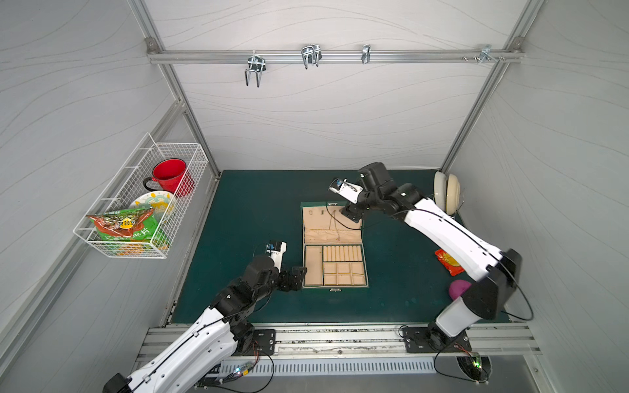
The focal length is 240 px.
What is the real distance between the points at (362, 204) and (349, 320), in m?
0.409
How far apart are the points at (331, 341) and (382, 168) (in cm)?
57.6
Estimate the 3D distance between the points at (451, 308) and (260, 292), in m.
0.481
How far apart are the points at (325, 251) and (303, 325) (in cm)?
25.7
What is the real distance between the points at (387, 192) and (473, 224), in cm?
72.4
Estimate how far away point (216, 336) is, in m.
0.524
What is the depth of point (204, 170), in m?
0.797
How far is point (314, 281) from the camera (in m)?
0.826
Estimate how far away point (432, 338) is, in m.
0.673
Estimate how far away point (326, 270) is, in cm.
86.2
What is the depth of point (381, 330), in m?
0.786
